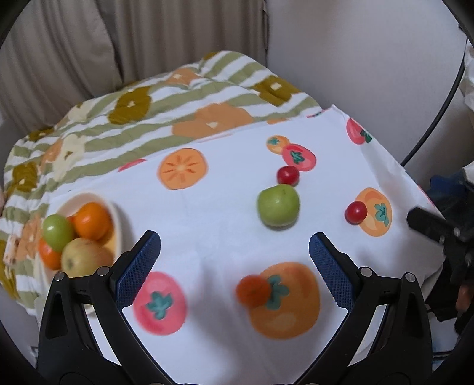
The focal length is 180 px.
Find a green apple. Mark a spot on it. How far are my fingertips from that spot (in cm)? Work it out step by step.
Where the fingertips would meet: pixel (235, 229), depth ≈ 13.1 cm
Green apple: pixel (278, 205), depth ≈ 19.6 cm
Ahead = object depth − fingertip depth = 19.6 − 13.1 = 6.5 cm
Right of the fingertips ≈ 4.7 cm
Down from the fingertips ≈ -0.8 cm
Total distance = √(ahead² + right² + down²) = √(6.5² + 4.7² + (-0.8)²) = 8.1 cm
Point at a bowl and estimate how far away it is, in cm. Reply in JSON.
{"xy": [117, 224], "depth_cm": 19.3}
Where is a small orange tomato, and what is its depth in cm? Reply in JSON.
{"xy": [254, 290], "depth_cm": 15.8}
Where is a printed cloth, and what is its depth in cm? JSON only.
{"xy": [207, 231], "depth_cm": 22.5}
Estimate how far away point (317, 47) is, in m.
0.695
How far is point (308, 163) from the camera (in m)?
0.286
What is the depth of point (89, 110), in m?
0.759
